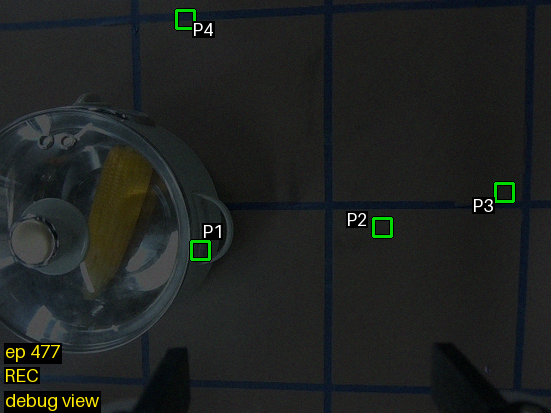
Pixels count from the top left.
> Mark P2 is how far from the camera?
495 mm
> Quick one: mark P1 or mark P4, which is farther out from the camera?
mark P4
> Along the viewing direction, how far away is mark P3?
480 mm
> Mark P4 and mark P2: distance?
357 mm
